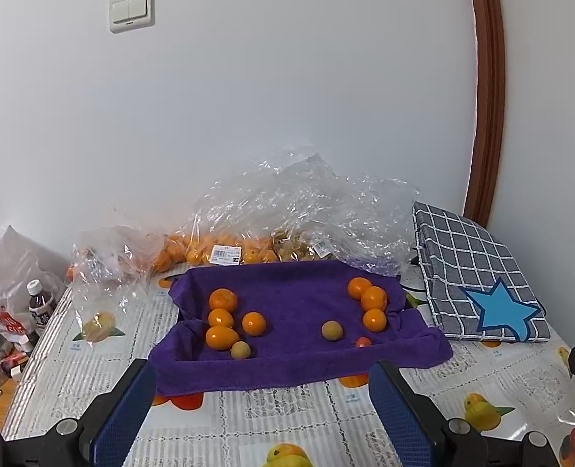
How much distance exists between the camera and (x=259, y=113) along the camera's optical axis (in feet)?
1.896

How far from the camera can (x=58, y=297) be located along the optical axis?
19.77 inches

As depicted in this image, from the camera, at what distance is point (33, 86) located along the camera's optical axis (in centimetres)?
43.2

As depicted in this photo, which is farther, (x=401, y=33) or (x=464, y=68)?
(x=464, y=68)

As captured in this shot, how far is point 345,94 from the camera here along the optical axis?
0.593m

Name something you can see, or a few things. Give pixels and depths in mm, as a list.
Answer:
- blue star (482, 297): 452 mm
- tiny red fruit (363, 342): 365 mm
- purple towel (293, 364): 322 mm
- bottle (40, 303): 429 mm

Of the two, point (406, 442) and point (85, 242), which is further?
point (85, 242)

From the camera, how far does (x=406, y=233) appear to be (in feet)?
1.716

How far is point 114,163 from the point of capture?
1.808 ft

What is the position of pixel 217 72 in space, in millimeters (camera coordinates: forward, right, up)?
(528, -126, 316)

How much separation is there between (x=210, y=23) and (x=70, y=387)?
0.648 meters

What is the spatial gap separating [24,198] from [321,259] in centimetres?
67.5

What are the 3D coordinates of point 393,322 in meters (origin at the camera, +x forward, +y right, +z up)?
(0.415, 0.155, -0.124)

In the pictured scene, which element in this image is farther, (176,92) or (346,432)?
(176,92)

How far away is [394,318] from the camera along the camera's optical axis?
42.2 cm

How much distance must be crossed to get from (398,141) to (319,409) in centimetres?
58.1

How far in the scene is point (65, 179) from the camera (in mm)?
534

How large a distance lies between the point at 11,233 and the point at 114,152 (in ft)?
0.884
